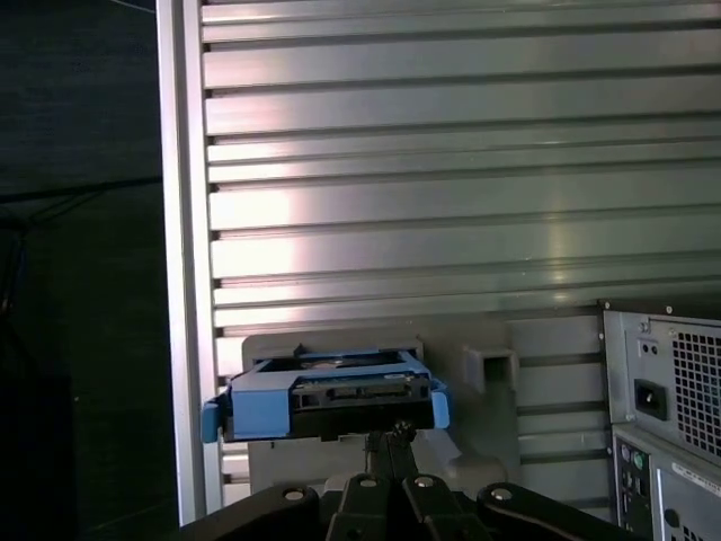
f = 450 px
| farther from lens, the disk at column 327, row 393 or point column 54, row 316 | point column 54, row 316 |
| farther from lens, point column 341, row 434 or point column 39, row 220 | point column 39, row 220 |
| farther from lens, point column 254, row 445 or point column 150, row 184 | point column 150, row 184 |
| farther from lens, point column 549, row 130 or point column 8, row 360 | point column 8, row 360 |
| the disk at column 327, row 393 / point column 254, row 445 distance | 17.4 cm |
